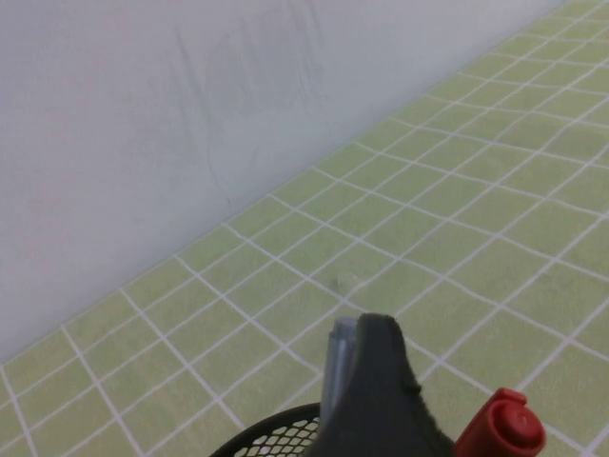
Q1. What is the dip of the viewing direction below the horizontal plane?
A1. About 33 degrees

